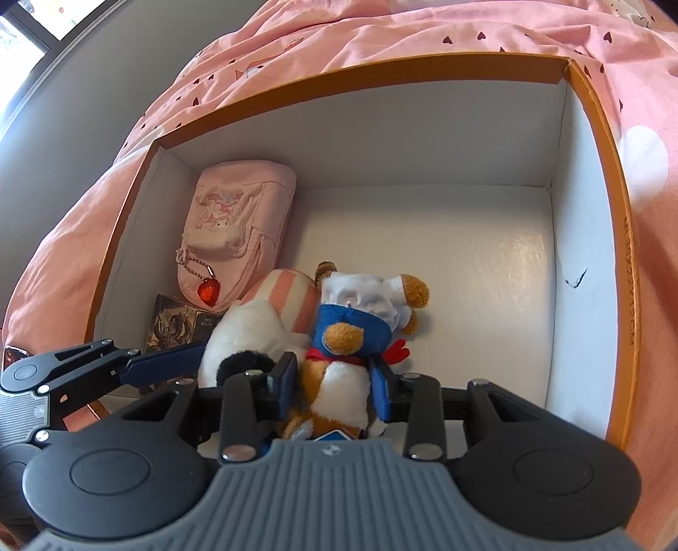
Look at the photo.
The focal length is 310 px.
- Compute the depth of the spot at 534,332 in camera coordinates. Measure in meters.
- 0.166 m
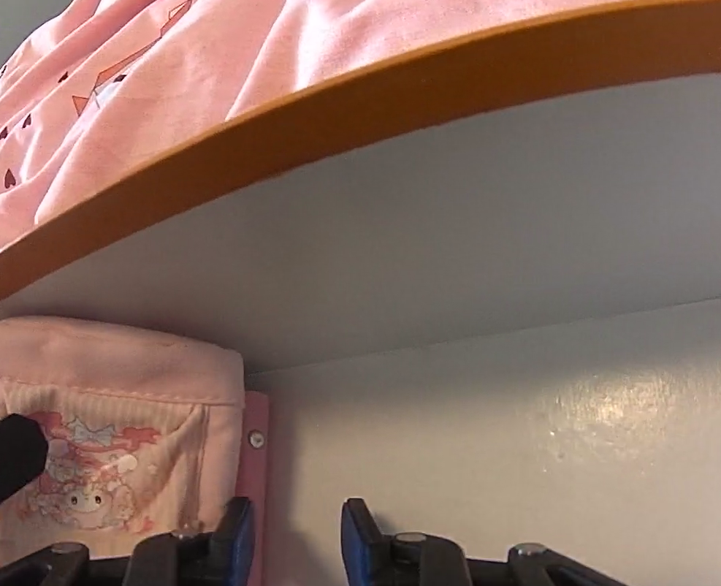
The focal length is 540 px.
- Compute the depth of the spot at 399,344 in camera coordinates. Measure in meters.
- 0.181 m
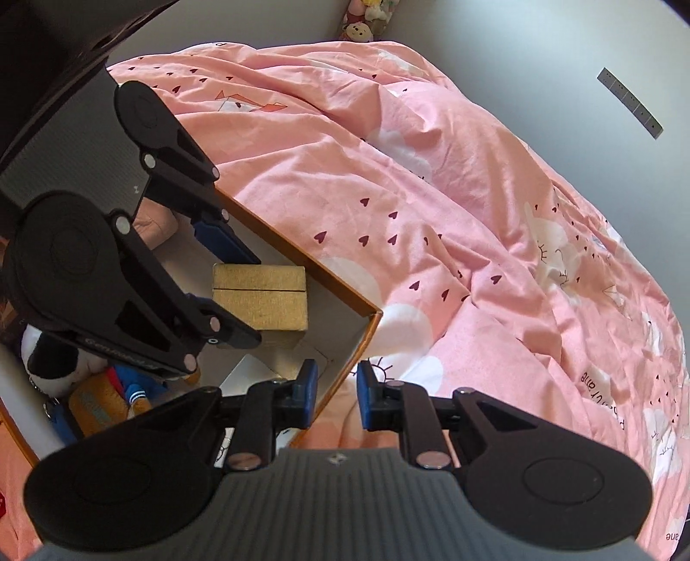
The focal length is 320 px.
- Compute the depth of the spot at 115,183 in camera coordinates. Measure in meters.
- 0.098 m
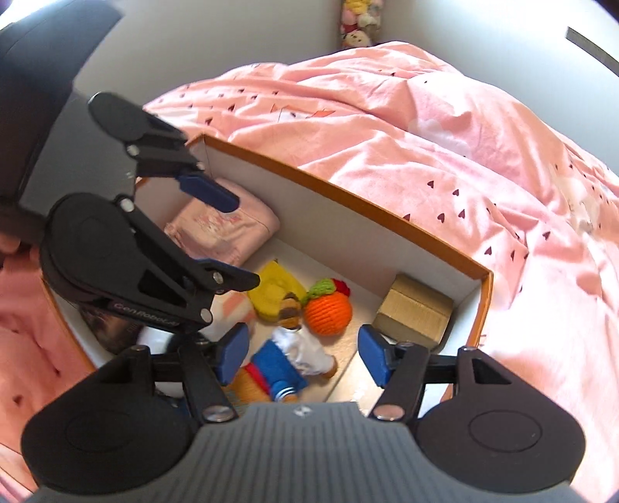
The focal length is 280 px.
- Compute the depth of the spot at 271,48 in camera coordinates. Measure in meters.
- 1.352 m
